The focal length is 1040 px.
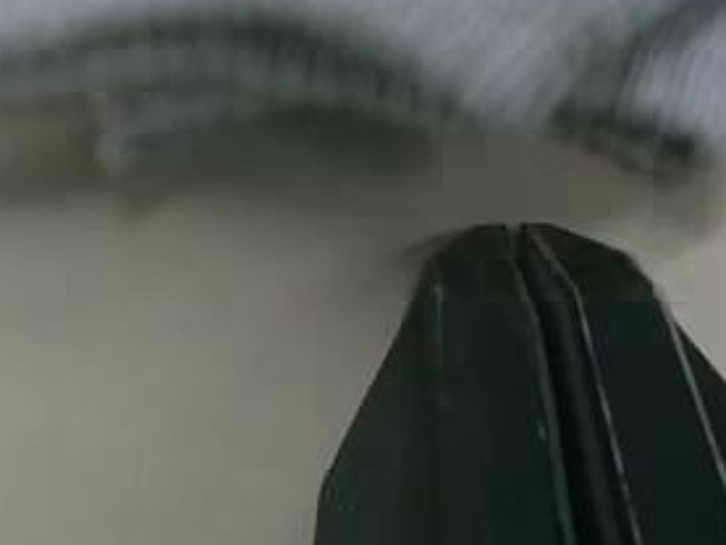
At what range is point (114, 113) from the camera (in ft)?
0.316

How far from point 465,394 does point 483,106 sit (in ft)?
0.087

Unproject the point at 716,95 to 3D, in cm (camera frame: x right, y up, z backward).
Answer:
(3.2, 1.6, -9.0)

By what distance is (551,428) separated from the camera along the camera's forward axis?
66mm

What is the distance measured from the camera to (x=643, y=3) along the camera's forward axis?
86mm

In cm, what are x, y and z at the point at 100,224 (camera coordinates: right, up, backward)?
(-2.5, 0.5, -10.1)

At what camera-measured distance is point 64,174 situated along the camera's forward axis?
102 millimetres

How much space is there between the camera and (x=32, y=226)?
0.337ft

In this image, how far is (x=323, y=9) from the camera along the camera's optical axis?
0.082m

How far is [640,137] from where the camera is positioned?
0.299ft

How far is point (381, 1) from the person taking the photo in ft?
0.266

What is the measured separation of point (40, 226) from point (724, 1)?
0.069 meters

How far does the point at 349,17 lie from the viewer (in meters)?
0.082

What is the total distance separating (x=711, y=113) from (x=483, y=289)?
3.0 cm

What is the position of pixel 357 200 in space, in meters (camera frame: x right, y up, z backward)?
(0.000, 0.007, -0.094)
